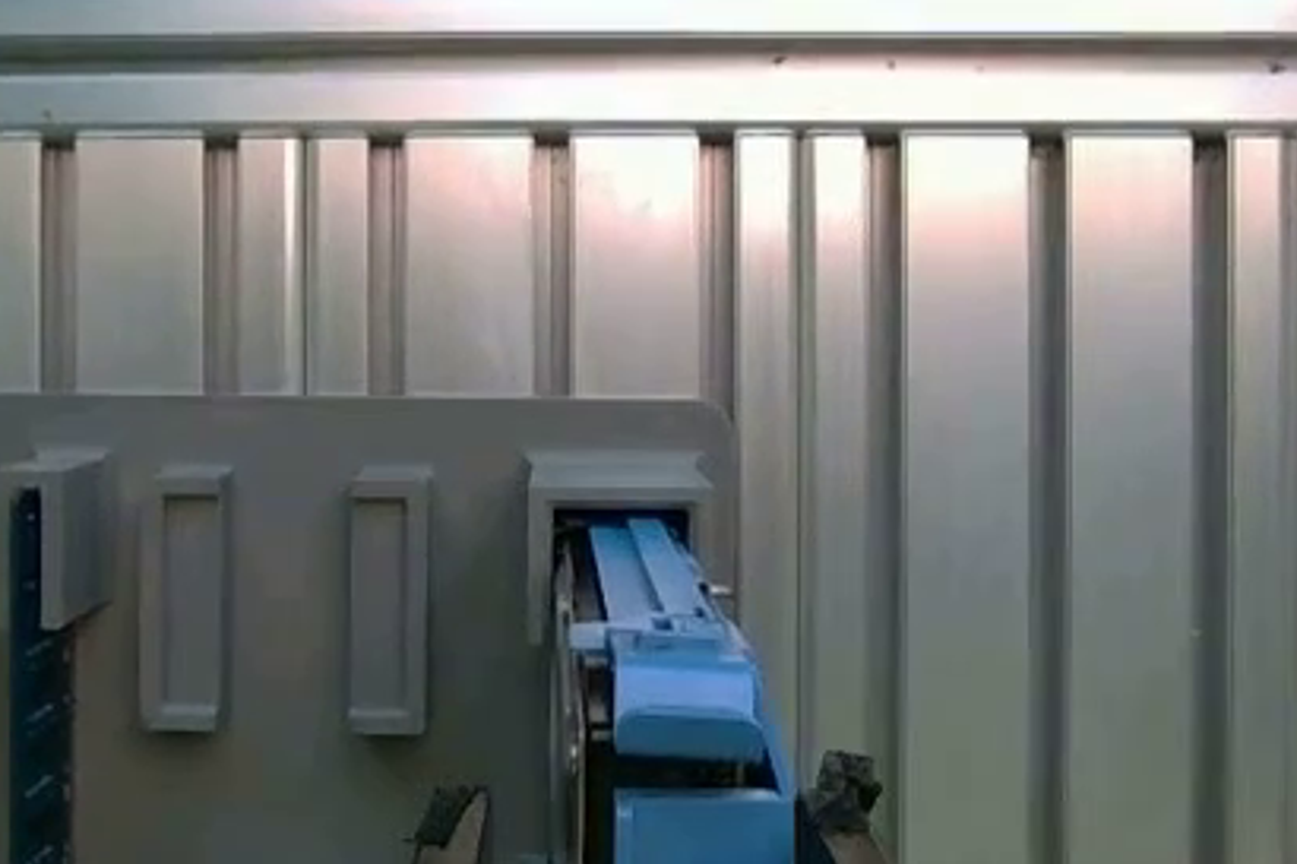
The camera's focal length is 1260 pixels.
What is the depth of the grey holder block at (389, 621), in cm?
28.6
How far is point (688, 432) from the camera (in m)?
0.294
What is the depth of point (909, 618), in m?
0.300
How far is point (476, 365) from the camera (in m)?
0.300
